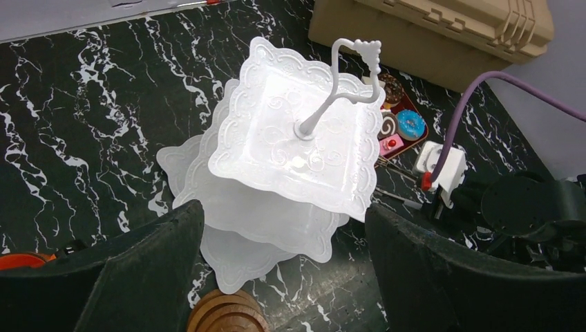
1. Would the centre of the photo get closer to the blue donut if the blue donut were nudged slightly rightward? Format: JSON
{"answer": "no"}
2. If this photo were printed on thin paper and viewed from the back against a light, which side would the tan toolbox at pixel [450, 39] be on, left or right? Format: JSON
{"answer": "left"}
